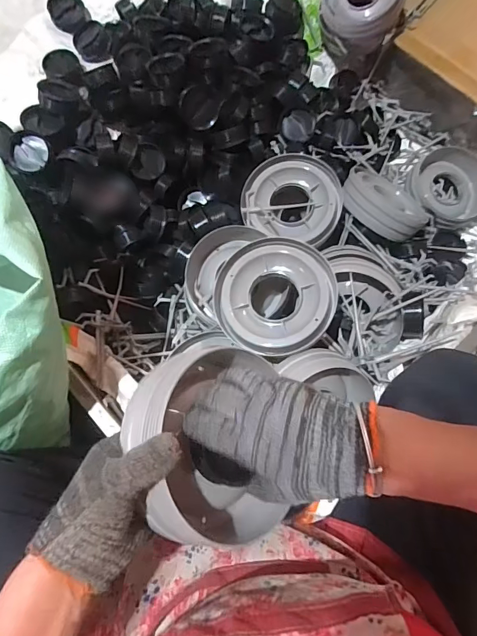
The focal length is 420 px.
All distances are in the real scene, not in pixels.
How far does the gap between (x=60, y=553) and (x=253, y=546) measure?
182 mm

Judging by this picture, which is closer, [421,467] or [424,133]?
[421,467]

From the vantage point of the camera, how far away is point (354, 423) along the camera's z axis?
0.951ft

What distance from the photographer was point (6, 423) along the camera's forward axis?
1.476 ft

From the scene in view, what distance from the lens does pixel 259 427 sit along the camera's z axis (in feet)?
0.937

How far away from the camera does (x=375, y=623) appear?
24.7cm

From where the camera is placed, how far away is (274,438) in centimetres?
28.0

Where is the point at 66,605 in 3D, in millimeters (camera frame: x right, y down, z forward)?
(-114, 190, 276)

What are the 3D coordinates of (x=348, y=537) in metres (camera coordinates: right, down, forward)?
(0.119, 0.239, 0.454)

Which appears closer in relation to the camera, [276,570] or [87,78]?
[276,570]

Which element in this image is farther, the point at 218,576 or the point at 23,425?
the point at 23,425

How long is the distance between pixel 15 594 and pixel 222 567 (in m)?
0.172

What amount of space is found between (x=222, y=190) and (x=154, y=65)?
0.243m

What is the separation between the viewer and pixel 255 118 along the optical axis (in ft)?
2.458

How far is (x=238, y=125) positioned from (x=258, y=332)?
40.6 centimetres

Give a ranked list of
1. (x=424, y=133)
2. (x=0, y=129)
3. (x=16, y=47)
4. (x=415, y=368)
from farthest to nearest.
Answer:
(x=424, y=133)
(x=16, y=47)
(x=0, y=129)
(x=415, y=368)

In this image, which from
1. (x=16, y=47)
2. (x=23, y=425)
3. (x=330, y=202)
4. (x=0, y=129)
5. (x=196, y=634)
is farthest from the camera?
(x=16, y=47)

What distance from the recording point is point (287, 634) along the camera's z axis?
0.250 metres

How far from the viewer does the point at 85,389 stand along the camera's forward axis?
563 millimetres

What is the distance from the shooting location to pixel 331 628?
0.817 ft

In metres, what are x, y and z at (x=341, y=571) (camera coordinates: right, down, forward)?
(0.092, 0.228, 0.375)

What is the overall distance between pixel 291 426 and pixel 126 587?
237mm

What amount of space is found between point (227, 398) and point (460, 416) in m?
0.316
